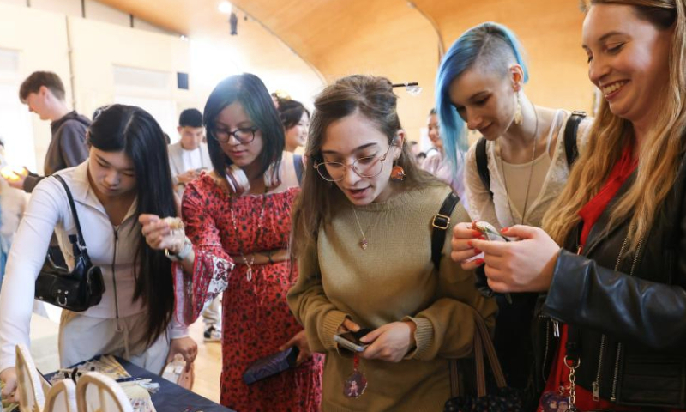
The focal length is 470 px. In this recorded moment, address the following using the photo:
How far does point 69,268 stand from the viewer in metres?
1.62

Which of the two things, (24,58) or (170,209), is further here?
(24,58)

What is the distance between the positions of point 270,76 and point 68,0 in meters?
3.79

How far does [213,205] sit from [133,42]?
8731 millimetres

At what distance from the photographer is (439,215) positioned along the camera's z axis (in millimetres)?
1184

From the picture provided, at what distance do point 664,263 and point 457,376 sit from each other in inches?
22.0

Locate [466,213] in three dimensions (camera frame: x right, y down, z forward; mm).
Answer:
(324, 19, 1229)

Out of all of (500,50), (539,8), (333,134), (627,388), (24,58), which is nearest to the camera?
(627,388)

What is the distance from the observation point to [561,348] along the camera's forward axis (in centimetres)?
103

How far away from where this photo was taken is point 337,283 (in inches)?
48.8

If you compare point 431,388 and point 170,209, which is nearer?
point 431,388

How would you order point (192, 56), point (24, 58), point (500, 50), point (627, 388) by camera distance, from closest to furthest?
point (627, 388)
point (500, 50)
point (24, 58)
point (192, 56)

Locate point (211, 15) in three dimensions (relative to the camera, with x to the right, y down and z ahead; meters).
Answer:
(-2.39, -3.46, 8.46)

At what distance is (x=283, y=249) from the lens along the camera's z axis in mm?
1610

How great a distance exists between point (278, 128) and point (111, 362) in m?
0.95

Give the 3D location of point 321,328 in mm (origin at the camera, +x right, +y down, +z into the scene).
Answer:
(-54, 315, 1204)

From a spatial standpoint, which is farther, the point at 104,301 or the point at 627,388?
the point at 104,301

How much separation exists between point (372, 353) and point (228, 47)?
369 inches

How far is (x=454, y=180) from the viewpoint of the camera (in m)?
2.42

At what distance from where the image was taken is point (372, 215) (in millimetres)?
1261

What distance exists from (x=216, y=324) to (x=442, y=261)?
3.33 metres

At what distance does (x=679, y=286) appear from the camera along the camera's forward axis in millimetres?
783

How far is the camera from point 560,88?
18.3ft
